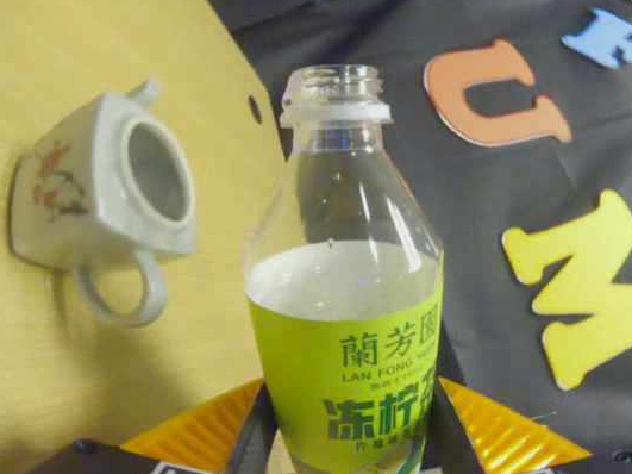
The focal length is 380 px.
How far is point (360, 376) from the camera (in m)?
0.096
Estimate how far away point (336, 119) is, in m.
0.101
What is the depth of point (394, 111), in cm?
81.9
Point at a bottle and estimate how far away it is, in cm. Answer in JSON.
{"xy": [344, 251], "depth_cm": 9.6}
